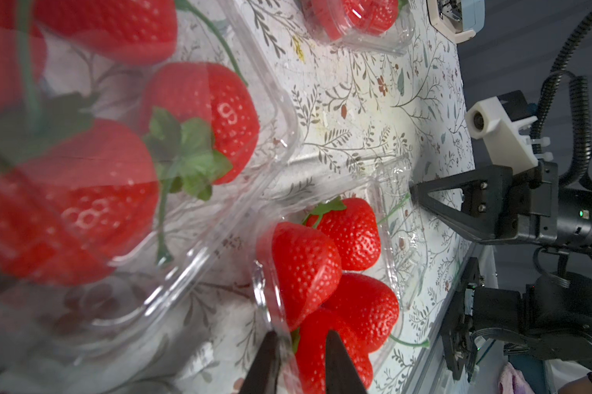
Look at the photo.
The move that takes the tool tip to the strawberry seen at (345,220), in its own frame, is 2 centimeters to the right, 2 centimeters up and 5 centimeters forward.
